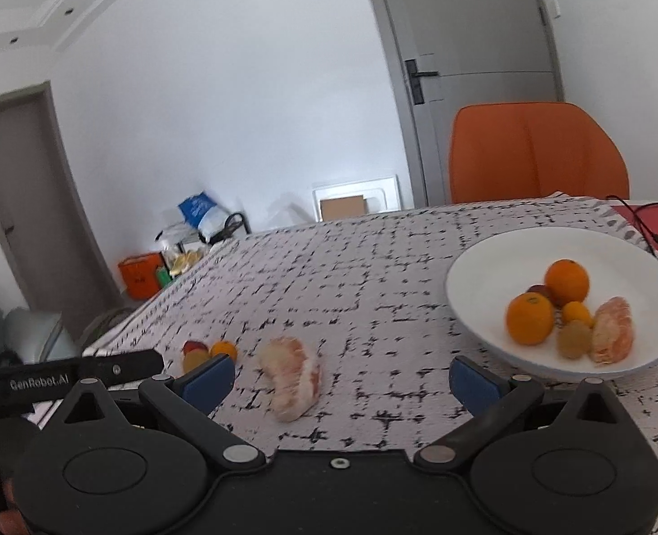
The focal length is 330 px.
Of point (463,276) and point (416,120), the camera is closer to point (463,276).
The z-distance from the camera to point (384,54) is 4.6 ft.
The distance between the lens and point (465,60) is 4.3 ft.
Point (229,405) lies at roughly 0.8 ft from the camera.
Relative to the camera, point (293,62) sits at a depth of 5.0 ft.
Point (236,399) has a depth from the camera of 0.8 ft.
